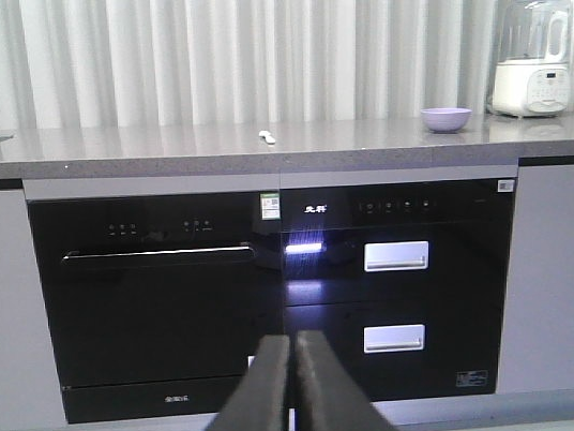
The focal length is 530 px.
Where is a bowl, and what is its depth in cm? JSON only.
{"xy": [440, 118], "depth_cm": 139.9}
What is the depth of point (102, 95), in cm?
180.5
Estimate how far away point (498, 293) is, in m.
1.403
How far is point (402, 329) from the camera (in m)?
1.414
